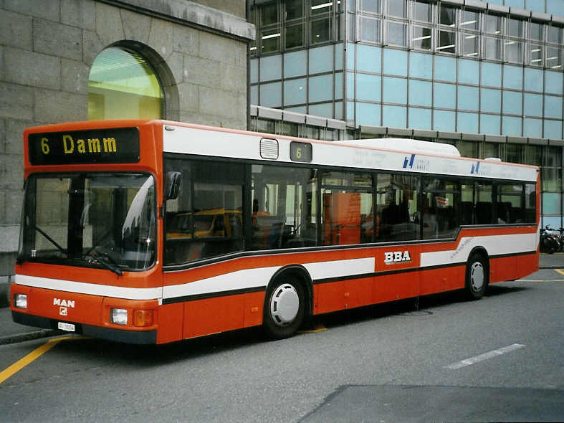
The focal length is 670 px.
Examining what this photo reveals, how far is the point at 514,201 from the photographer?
14.2m

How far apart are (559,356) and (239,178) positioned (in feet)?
14.2

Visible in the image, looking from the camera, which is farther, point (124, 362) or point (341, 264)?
point (341, 264)

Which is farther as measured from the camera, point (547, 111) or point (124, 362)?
point (547, 111)

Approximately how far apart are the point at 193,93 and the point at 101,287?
9.28m

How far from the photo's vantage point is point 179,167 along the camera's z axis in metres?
7.51

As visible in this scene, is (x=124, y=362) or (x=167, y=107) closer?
(x=124, y=362)

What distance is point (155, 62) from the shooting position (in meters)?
15.2

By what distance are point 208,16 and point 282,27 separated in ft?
58.2

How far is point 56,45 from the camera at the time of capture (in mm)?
12991

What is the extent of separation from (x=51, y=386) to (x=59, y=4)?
29.0 ft

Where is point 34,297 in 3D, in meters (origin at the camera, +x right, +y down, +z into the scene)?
(-2.87, 1.00, 7.77)

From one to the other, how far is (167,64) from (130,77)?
87cm

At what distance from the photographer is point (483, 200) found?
43.4 feet

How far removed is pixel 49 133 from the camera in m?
7.94

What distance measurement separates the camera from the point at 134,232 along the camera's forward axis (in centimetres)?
718

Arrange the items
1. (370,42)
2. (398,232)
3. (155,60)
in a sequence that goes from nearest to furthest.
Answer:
(398,232) → (155,60) → (370,42)

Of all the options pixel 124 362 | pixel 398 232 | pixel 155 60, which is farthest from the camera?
pixel 155 60

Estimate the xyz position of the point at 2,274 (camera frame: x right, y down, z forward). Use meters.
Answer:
(-4.49, 1.02, 10.75)

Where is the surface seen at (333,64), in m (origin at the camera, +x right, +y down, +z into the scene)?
(2.39, -6.84, 31.28)

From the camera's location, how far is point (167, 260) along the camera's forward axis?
731cm

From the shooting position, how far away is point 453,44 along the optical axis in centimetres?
3325

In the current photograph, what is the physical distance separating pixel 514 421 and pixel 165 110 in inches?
467
